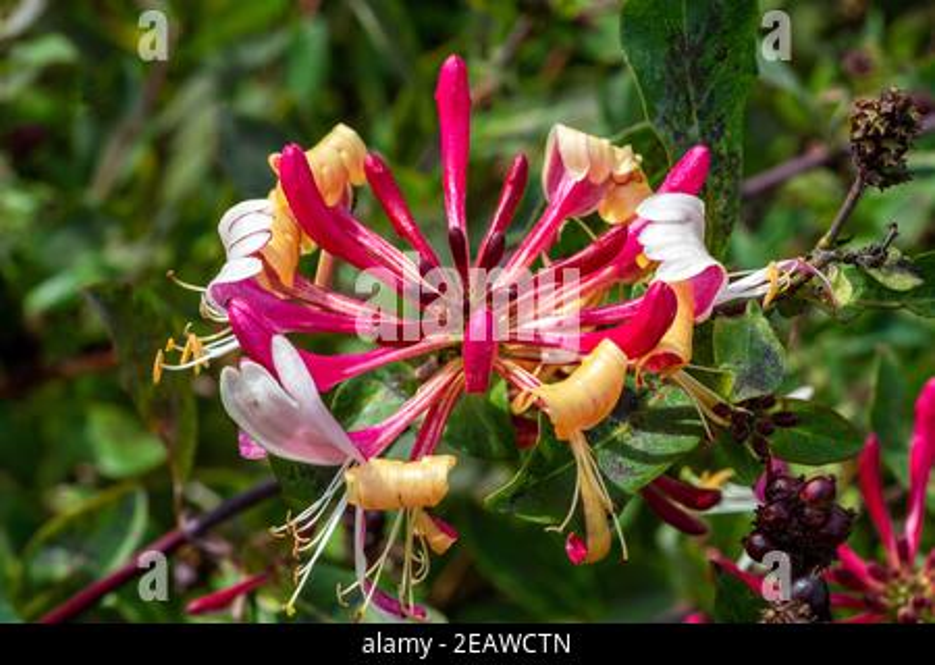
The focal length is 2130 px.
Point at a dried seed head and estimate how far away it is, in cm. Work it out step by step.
Location: (884, 138)
Opposite edges: (877, 185), (892, 88)
Size in the image = sqrt((892 - 877)^2 + (185 - 88)^2) = 98 px
Real size ≈ 1.4 cm
Depth = focal length * real size / size in the image = 2130 * 1.4 / 98 = 30.4 cm
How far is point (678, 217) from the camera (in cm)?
30.5
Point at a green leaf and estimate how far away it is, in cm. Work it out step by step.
Location: (613, 449)
Opposite edges: (491, 508), (695, 410)
Size in the image = sqrt((695 - 491)^2 + (508 - 410)^2) = 226 px
Real size ≈ 3.4 cm
Depth = focal length * real size / size in the image = 2130 * 3.4 / 226 = 32.0 cm
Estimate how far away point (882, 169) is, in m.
0.310
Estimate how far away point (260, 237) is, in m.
0.314
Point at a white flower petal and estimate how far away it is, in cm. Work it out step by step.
Location: (275, 416)
Opposite edges: (221, 373), (337, 464)
Size in the image = sqrt((337 - 221)^2 + (464 - 373)^2) = 147 px
Real size ≈ 2.1 cm
Depth = focal length * real size / size in the image = 2130 * 2.1 / 147 = 30.4 cm
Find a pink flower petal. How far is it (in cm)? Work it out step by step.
Location: (456, 144)
Opposite edges: (451, 57), (460, 269)
Size in the image = sqrt((460 - 451)^2 + (269 - 57)^2) = 212 px
Real size ≈ 3.3 cm
Depth = focal length * real size / size in the image = 2130 * 3.3 / 212 = 33.2 cm
